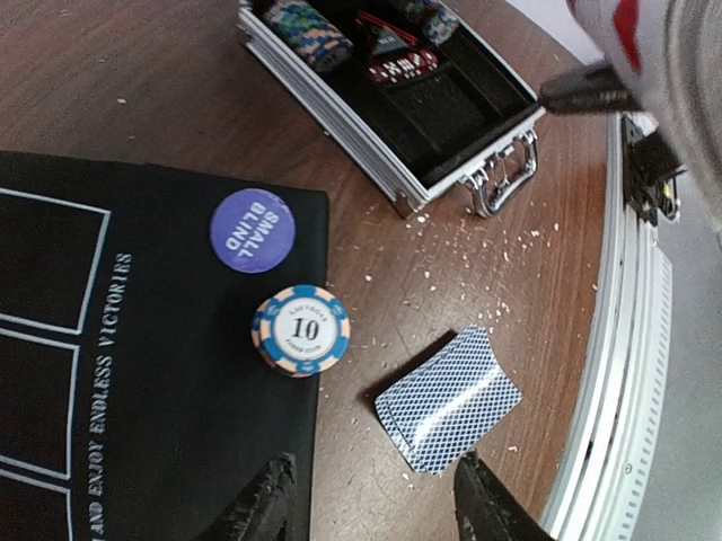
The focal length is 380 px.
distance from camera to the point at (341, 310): 0.172 meters
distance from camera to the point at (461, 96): 0.309 meters
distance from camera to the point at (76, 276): 0.162 meters
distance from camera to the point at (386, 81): 0.269 meters
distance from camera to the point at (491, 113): 0.308 meters
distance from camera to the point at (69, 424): 0.142 meters
